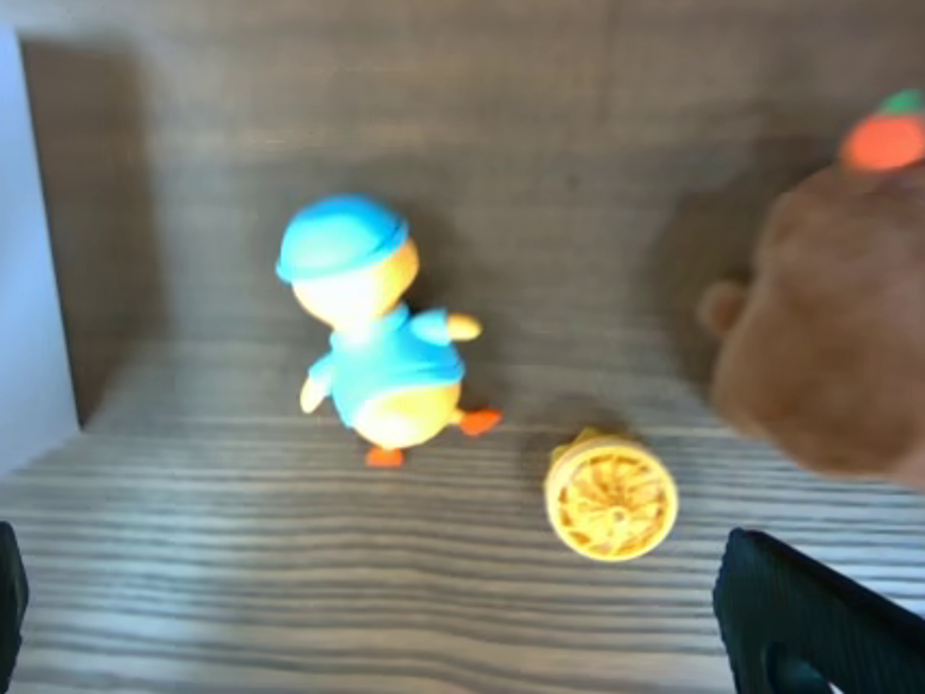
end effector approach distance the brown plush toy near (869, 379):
11 cm
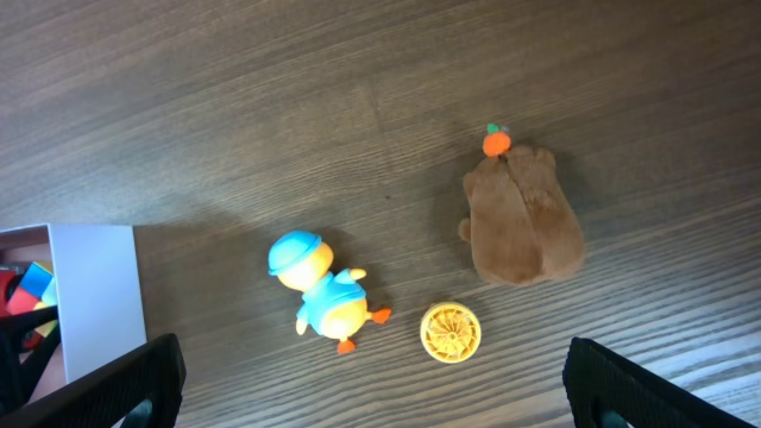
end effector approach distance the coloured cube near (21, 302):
20 cm
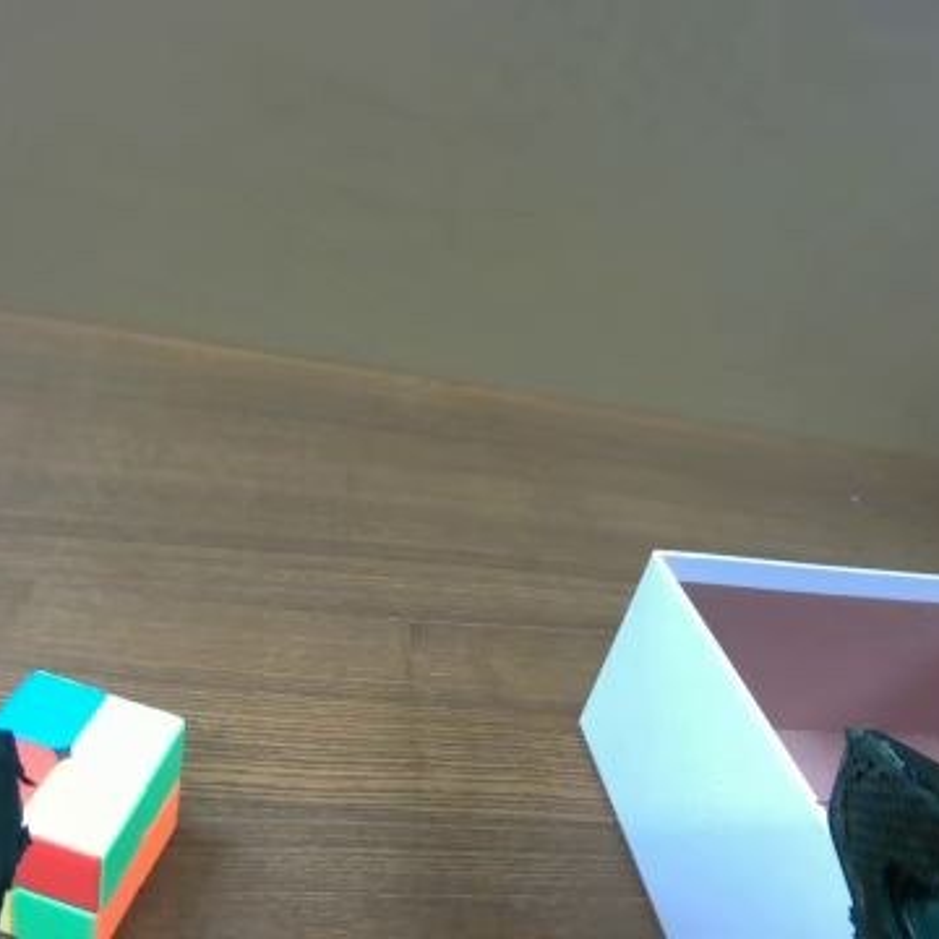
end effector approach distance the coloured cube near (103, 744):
11 cm
